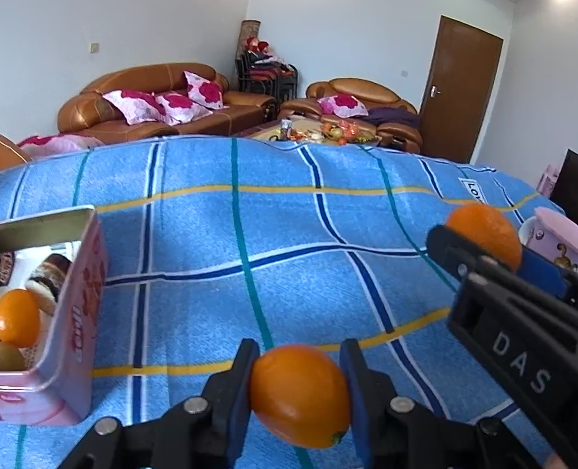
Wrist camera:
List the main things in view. Gripper, orange fruits, pink box, blue striped cloth, brown sofas, cushions, door
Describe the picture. A black gripper is at an orange fruit over a blue striped cloth, with a pink box to the left and brown sofas and a door in the background.
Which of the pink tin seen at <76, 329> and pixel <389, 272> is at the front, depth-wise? The pink tin seen at <76, 329>.
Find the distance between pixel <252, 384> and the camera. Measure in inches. 3.6 inches.
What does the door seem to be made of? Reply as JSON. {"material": "wood"}
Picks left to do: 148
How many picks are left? 148 picks
